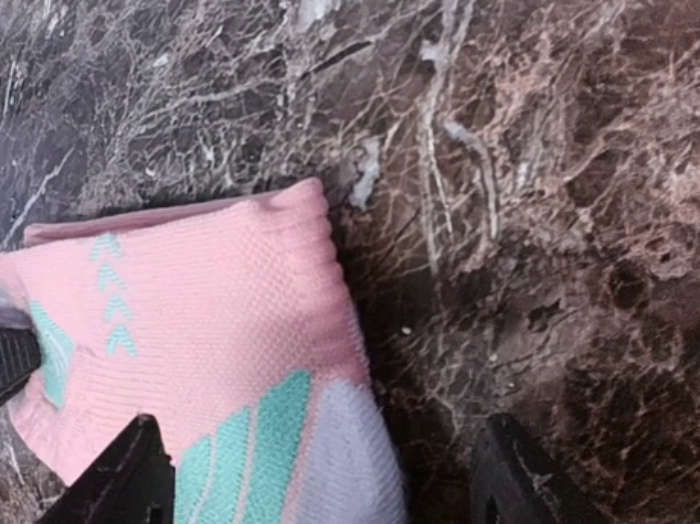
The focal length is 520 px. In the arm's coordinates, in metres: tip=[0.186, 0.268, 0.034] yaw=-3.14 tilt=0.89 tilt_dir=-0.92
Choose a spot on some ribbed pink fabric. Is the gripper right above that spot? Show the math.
Ribbed pink fabric: at (234, 291)
Going straight down, the gripper lands at: (412, 400)
Offset right in the image ≈ -0.039 m
Offset up in the image ≈ 0.022 m
Image right, in the arm's axes = (cos(yaw), sin(yaw)) = (cos(-3.14), sin(-3.14)) = (-1.000, -0.002)
Image up, in the arm's axes = (-sin(yaw), cos(yaw)) = (0.002, -1.000)
Move = offset right * image right + offset up * image up = -0.039 * (-1.000, -0.002) + 0.022 * (0.002, -1.000) = (0.039, -0.022) m
New position = tip + move = (0.186, 0.268) + (0.039, -0.022) = (0.225, 0.246) m
Length of the move = sqrt(0.039^2 + (-0.022)^2) = 0.045 m
Lined up (within 0.02 m)? 0.045 >= 0.02, so no
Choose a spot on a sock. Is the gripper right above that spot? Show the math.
Sock: at (203, 316)
Going straight down, the gripper lands at: (412, 400)
Offset right in the image ≈ -0.051 m
Offset up in the image ≈ 0.016 m
Image right, in the arm's axes = (cos(yaw), sin(yaw)) = (cos(-3.14), sin(-3.14)) = (-1.000, -0.002)
Image up, in the arm's axes = (-sin(yaw), cos(yaw)) = (0.002, -1.000)
Move = offset right * image right + offset up * image up = -0.051 * (-1.000, -0.002) + 0.016 * (0.002, -1.000) = (0.051, -0.016) m
New position = tip + move = (0.186, 0.268) + (0.051, -0.016) = (0.237, 0.252) m
Length of the move = sqrt(0.051^2 + (-0.016)^2) = 0.053 m
Lined up (within 0.02 m)? 0.053 >= 0.02, so no
